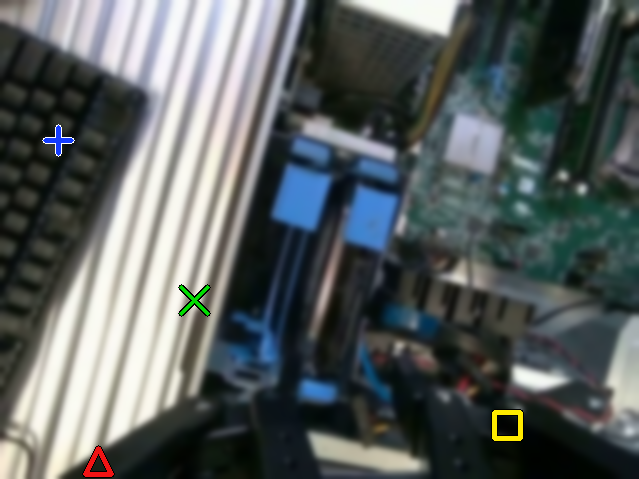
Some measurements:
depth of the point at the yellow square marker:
0.095 m
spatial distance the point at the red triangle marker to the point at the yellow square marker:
0.091 m
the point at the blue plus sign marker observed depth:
0.278 m
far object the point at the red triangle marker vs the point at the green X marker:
the point at the green X marker
